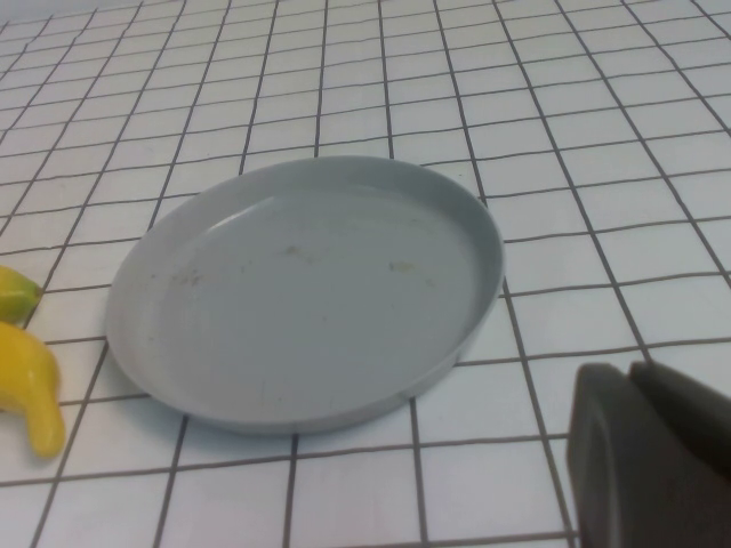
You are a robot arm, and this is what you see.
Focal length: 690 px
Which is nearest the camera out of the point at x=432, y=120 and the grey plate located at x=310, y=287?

The nearer one is the grey plate located at x=310, y=287.

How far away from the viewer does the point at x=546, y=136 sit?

I'd say 46.4 cm.

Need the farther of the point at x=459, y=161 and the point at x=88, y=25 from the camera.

the point at x=88, y=25

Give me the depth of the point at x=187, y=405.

Depth: 31.2 cm.

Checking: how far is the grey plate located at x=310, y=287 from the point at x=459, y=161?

Just about 15.2 cm.

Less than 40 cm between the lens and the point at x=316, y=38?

no

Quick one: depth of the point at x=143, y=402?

Roughly 32.9 cm from the viewpoint.

